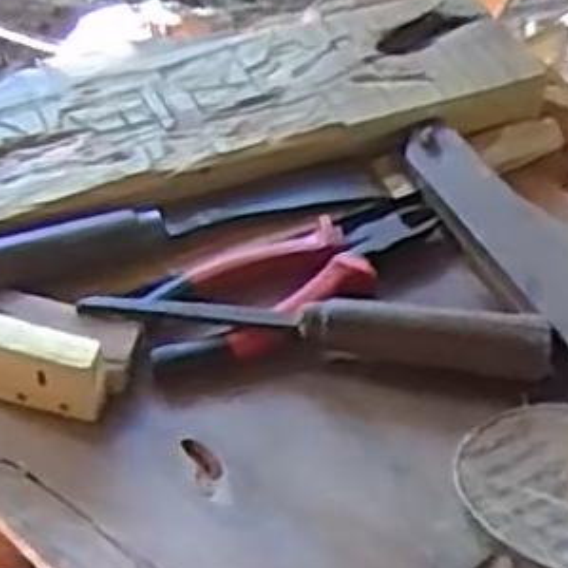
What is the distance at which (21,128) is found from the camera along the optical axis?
0.700 metres

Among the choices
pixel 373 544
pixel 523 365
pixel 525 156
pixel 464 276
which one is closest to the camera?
pixel 373 544

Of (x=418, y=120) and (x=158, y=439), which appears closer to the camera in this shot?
(x=158, y=439)

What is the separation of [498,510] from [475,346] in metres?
0.091

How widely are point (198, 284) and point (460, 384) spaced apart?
152 millimetres

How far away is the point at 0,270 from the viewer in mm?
627

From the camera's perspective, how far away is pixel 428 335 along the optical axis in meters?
0.609

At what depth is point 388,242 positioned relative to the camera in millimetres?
673

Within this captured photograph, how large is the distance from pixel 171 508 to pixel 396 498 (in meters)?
0.107

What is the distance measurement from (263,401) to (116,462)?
3.21 inches

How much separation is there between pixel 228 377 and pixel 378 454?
0.292 feet

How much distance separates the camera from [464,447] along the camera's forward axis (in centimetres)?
58.4

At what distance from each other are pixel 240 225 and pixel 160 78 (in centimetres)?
12.5

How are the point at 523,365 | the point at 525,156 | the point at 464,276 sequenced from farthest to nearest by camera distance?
the point at 525,156
the point at 464,276
the point at 523,365

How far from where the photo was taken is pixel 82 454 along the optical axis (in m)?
0.582

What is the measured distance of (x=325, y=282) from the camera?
63.7 cm

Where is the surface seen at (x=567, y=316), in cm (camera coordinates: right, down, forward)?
(14.8, 1.7, 61.6)

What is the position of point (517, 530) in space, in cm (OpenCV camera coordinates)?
(10.8, 11.5, 55.0)

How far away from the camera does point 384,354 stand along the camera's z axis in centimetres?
61.5

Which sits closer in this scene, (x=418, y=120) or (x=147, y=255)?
(x=147, y=255)

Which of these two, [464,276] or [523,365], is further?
[464,276]

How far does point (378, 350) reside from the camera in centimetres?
61.4

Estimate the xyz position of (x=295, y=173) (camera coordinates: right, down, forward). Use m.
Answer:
(0.007, -0.066, 0.700)
